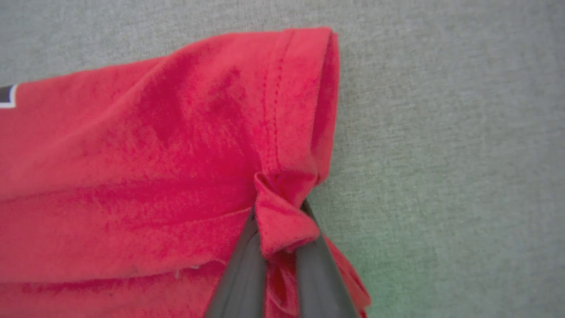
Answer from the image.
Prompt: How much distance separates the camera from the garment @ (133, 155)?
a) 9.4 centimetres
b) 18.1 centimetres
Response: a)

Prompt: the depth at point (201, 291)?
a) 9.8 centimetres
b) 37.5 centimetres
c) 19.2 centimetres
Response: a)

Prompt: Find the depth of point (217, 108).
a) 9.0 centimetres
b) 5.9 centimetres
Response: a)

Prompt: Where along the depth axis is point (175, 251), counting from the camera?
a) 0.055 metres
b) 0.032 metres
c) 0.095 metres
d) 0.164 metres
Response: c)

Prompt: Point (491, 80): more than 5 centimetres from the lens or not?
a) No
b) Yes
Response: b)

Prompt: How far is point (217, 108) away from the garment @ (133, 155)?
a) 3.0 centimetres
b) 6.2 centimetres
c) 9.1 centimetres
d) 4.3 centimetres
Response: d)

